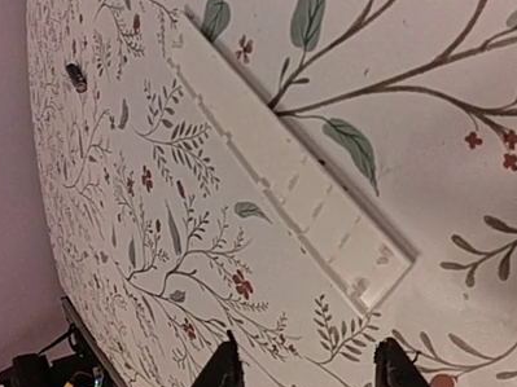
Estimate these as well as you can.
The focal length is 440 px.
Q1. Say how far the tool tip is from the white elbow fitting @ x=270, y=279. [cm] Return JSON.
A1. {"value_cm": null}

